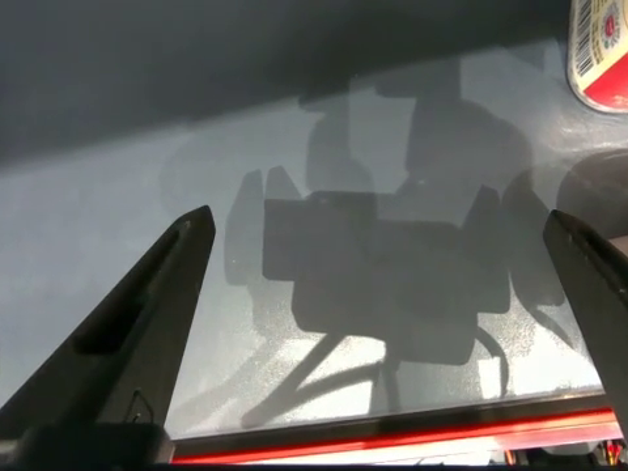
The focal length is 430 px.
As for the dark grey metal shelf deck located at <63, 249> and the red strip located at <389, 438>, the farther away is the dark grey metal shelf deck.
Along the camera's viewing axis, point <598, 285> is 3.7 inches out.
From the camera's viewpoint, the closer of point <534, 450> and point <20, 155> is point <534, 450>.
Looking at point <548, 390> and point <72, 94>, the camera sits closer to point <548, 390>.
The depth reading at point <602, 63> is 5.1 inches.
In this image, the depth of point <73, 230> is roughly 8.1 inches.
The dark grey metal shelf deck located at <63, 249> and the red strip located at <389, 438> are 6.5 inches apart.
